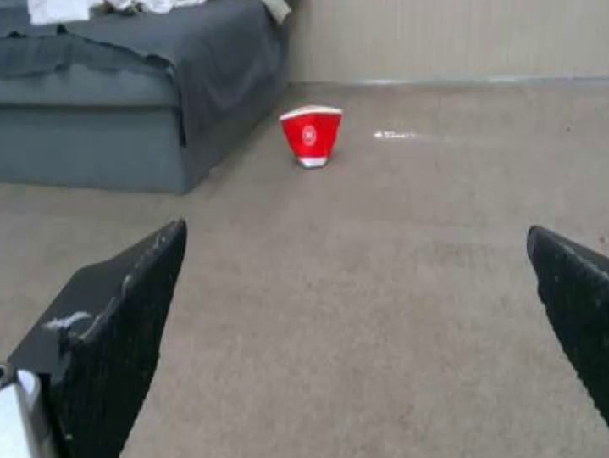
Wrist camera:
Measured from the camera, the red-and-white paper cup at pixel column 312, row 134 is 100.3 centimetres away.
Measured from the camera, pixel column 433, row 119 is 119.5 centimetres away.
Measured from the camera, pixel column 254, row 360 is 53.9 centimetres away.
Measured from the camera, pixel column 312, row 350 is 55.2 centimetres away.
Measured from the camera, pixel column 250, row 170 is 101.9 centimetres away.
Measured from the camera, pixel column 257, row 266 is 70.6 centimetres away.
